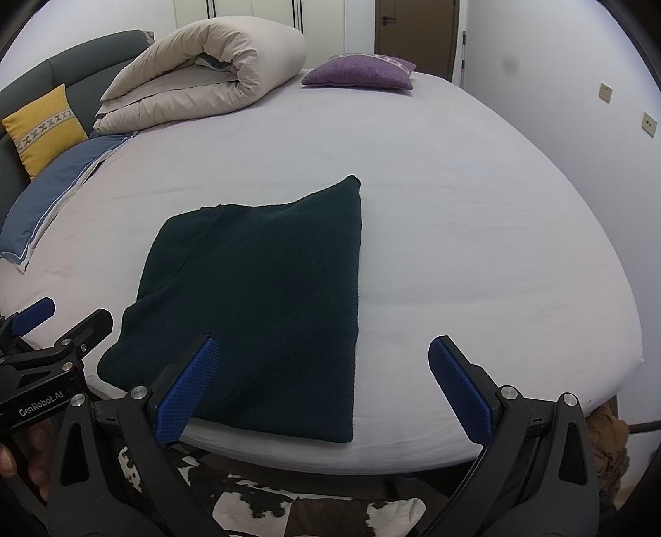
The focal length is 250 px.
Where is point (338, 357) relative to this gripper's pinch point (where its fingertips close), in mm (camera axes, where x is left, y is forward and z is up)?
(-9, 51, -28)

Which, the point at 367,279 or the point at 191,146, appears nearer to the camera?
the point at 367,279

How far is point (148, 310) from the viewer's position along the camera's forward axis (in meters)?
0.210

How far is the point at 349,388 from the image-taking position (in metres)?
0.169

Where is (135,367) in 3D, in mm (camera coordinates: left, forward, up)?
(170, 172, -88)

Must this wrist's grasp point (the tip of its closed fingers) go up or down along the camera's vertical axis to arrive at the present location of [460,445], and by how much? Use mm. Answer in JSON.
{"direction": "down", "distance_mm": 95}

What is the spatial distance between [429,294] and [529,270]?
0.146 metres

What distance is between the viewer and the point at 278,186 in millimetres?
349

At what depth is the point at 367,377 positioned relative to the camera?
0.184 m

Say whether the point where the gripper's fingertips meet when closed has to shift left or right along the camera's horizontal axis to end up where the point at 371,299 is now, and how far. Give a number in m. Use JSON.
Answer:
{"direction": "right", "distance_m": 0.041}

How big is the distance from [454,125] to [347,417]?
62.1 cm

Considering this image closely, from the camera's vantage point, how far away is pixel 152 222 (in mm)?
330

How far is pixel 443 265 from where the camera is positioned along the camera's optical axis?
24.6 cm

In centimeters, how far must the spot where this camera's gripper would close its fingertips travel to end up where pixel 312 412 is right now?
6.9

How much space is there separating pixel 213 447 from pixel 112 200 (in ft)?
1.731

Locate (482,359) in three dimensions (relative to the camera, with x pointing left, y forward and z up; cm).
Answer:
(-13.6, 18.2, -7.8)

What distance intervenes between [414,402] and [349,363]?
0.062 m

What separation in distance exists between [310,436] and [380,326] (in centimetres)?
10.7

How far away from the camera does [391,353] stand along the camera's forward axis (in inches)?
7.67

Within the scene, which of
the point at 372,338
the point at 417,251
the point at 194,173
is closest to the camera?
the point at 372,338

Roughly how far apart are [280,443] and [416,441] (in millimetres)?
101

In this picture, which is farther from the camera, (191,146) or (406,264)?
(191,146)

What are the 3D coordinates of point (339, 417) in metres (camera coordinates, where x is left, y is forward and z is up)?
(-0.010, 0.155, -0.101)

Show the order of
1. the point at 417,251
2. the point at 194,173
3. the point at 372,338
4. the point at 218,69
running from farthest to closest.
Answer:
the point at 218,69
the point at 194,173
the point at 417,251
the point at 372,338

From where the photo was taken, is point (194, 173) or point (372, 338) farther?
point (194, 173)

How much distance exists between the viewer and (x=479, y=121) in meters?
0.508

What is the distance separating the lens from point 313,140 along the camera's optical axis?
434mm
